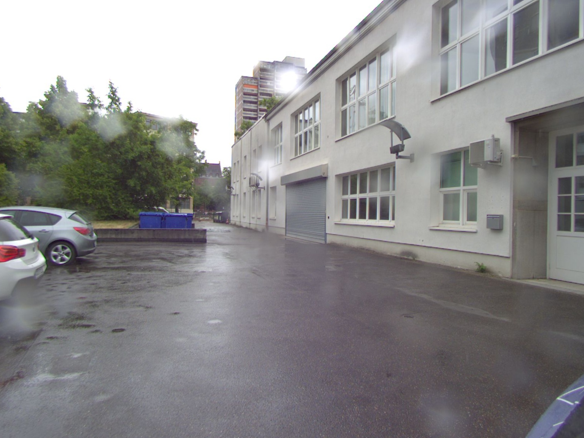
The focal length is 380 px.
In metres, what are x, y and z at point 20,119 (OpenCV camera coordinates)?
(-31.14, -10.96, 41.02)

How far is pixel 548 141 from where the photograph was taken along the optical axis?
8933 millimetres

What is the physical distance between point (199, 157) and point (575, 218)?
52356mm

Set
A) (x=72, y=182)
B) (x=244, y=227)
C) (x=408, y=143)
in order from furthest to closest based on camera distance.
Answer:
1. (x=244, y=227)
2. (x=72, y=182)
3. (x=408, y=143)

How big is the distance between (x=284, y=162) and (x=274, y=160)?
360 cm

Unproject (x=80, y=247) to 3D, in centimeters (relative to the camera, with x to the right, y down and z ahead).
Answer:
(-559, 73, 962)

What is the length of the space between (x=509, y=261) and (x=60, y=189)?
72.3 feet

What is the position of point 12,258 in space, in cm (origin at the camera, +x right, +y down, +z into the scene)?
(-387, 52, 498)

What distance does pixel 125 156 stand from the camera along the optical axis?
22254 millimetres

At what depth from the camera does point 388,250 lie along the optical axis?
1367cm

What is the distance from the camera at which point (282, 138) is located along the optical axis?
25.2 metres

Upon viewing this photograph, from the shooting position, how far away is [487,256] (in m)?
9.63

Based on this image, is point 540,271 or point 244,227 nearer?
point 540,271

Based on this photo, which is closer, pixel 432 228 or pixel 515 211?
pixel 515 211

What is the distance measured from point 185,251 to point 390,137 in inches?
323

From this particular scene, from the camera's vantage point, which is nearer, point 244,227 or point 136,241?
point 136,241

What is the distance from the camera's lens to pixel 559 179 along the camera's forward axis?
28.9 ft

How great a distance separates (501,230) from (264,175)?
2148 cm

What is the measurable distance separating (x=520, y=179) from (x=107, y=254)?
1159 cm

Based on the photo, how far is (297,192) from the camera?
2256 centimetres

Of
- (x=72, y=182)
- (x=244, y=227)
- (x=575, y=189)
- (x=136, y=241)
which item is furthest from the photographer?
(x=244, y=227)

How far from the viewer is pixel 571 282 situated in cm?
857

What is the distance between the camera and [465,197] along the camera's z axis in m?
10.7
